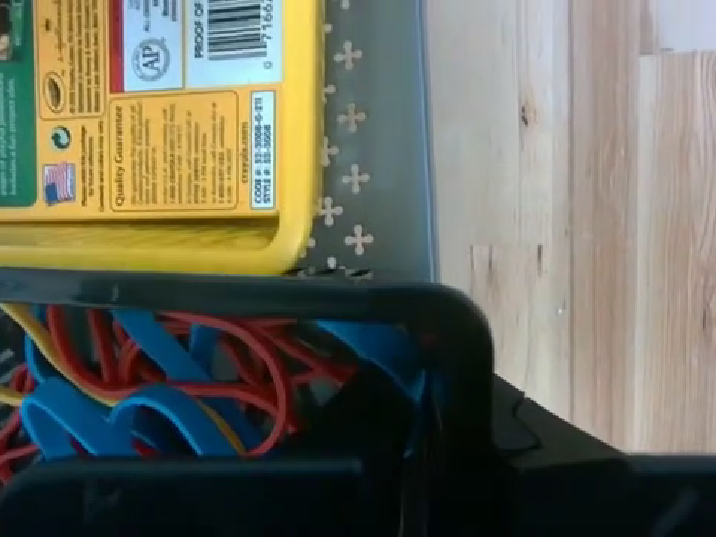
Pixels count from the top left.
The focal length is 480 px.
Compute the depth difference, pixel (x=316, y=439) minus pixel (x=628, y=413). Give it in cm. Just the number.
-19.5
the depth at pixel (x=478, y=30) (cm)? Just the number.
26.5
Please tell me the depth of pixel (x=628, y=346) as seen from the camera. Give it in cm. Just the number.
25.5
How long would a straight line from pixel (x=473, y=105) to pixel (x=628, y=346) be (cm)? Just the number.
15.7
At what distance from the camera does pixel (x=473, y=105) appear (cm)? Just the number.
26.7
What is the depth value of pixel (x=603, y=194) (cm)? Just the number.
25.5
